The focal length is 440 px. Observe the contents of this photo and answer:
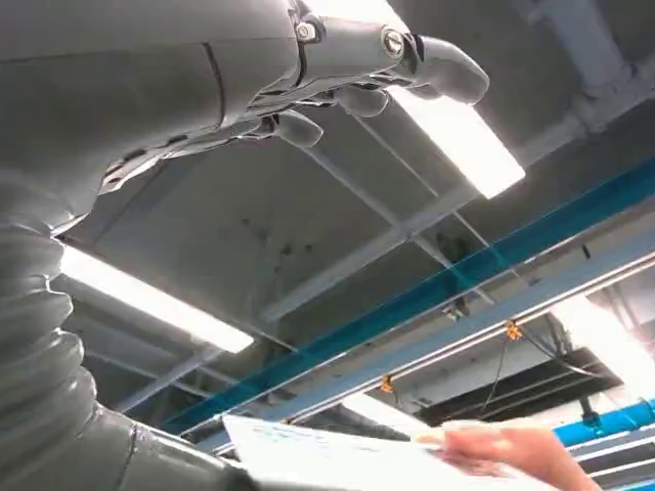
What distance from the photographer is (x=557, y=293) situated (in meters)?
2.22

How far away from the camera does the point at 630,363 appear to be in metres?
2.52

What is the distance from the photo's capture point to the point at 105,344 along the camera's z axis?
3393 mm

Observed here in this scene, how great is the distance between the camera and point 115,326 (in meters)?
3.32

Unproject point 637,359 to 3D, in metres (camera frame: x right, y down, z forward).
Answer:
(1.903, 0.706, 2.484)

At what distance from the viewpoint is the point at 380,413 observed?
3129mm

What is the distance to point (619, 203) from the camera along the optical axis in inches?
74.59

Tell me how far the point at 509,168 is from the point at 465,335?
1145 mm

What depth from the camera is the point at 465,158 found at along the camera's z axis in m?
1.72

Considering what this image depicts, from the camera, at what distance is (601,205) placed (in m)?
1.96

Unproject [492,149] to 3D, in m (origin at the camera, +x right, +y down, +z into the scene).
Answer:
(0.656, -0.380, 1.680)

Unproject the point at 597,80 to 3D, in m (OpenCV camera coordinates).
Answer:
(1.096, -0.675, 1.668)

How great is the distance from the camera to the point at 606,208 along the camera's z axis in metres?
1.93
